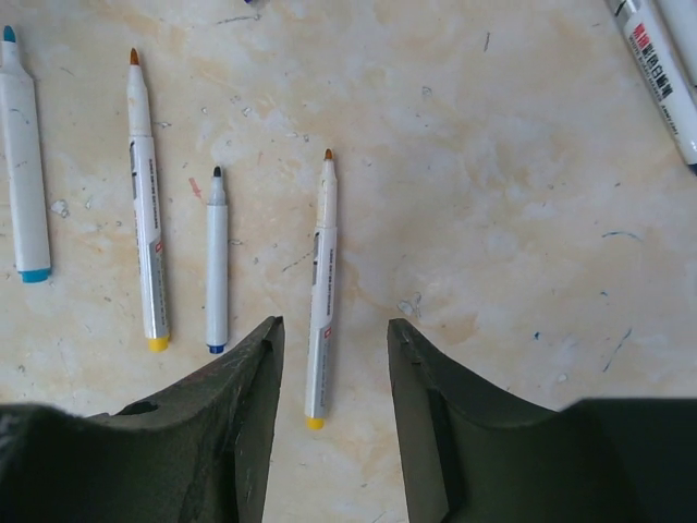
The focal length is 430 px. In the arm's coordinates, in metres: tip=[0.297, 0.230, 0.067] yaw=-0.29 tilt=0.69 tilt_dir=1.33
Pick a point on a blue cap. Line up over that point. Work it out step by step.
Blue cap: at (29, 277)
Going straight down, the gripper lands at: (343, 287)
Error right in the image ≈ -0.147 m
Error up in the image ≈ 0.003 m
Image right, in the arm's axes = (cos(yaw), sin(yaw)) = (cos(-0.29), sin(-0.29)) = (0.958, -0.286)
Image up, in the arm's axes = (-sin(yaw), cos(yaw)) = (0.286, 0.958)
Move = error right × image right + error up × image up = -0.147 × (0.958, -0.286) + 0.003 × (0.286, 0.958) = (-0.140, 0.045) m
Target = tip + move = (0.297, 0.230) + (-0.140, 0.045) = (0.157, 0.275) m
Distance to move = √((-0.140)² + 0.045²) = 0.147 m
Lined up already (within 0.02 m)? 0.147 ≥ 0.02, so no
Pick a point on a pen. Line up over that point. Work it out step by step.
Pen: at (144, 173)
Going straight down, the gripper lands at: (343, 287)
Error right in the image ≈ -0.087 m
Error up in the image ≈ 0.051 m
Image right, in the arm's axes = (cos(yaw), sin(yaw)) = (cos(-0.29), sin(-0.29)) = (0.958, -0.286)
Image up, in the arm's axes = (-sin(yaw), cos(yaw)) = (0.286, 0.958)
Move = error right × image right + error up × image up = -0.087 × (0.958, -0.286) + 0.051 × (0.286, 0.958) = (-0.069, 0.074) m
Target = tip + move = (0.297, 0.230) + (-0.069, 0.074) = (0.228, 0.304) m
Distance to move = √((-0.069)² + 0.074²) = 0.101 m
Lined up already (within 0.02 m)? 0.101 ≥ 0.02, so no
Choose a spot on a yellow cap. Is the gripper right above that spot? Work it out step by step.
Yellow cap: at (158, 343)
Going straight down, the gripper lands at: (343, 287)
Error right in the image ≈ -0.088 m
Error up in the image ≈ -0.028 m
Image right, in the arm's axes = (cos(yaw), sin(yaw)) = (cos(-0.29), sin(-0.29)) = (0.958, -0.286)
Image up, in the arm's axes = (-sin(yaw), cos(yaw)) = (0.286, 0.958)
Move = error right × image right + error up × image up = -0.088 × (0.958, -0.286) + (-0.028) × (0.286, 0.958) = (-0.092, -0.002) m
Target = tip + move = (0.297, 0.230) + (-0.092, -0.002) = (0.205, 0.228) m
Distance to move = √((-0.092)² + (-0.002)²) = 0.092 m
Lined up (within 0.02 m)? 0.092 ≥ 0.02, so no
